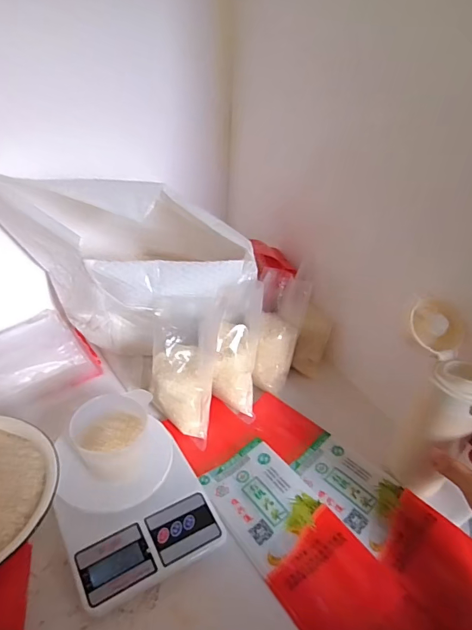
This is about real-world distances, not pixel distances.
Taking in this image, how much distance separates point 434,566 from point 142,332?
46.9 cm

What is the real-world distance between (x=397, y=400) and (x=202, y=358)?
282 millimetres

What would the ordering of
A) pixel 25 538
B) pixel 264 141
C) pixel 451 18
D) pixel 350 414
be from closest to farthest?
1. pixel 25 538
2. pixel 451 18
3. pixel 350 414
4. pixel 264 141

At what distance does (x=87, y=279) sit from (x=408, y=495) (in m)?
0.48

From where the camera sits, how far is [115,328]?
0.64 m

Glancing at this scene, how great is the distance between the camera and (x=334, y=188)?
2.185 feet

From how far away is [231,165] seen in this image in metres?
0.81

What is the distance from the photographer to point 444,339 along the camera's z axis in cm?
47.2

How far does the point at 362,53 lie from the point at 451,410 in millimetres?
498

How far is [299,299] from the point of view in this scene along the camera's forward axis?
618 millimetres

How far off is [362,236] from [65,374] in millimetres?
470

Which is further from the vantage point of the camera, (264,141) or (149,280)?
(264,141)

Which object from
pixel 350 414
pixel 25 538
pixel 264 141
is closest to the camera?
pixel 25 538

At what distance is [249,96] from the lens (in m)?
0.76

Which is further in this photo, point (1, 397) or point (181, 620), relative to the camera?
point (1, 397)

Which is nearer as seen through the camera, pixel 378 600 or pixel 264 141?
pixel 378 600

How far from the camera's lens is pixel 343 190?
655 millimetres

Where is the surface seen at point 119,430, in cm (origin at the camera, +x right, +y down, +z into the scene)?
(-12.7, 12.7, 45.9)

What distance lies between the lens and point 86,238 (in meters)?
0.75

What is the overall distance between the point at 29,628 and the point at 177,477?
0.19 meters

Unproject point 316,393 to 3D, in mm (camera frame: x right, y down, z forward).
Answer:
(128, 127, 679)

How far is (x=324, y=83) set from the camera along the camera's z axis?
666 millimetres

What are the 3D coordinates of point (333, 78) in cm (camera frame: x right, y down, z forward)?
(14.3, -34.5, 65.5)
